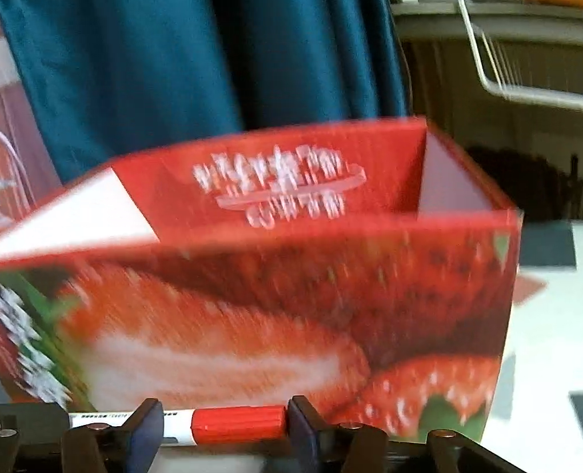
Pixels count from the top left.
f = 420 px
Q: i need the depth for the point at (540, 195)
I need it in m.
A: 0.731 metres
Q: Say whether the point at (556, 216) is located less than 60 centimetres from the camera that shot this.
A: no
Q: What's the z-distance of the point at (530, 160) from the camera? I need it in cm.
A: 78.0 centimetres
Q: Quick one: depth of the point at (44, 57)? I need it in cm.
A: 41.2 centimetres
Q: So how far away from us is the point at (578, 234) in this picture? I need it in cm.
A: 39.6 centimetres
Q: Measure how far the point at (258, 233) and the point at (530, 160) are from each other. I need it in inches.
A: 32.4 inches
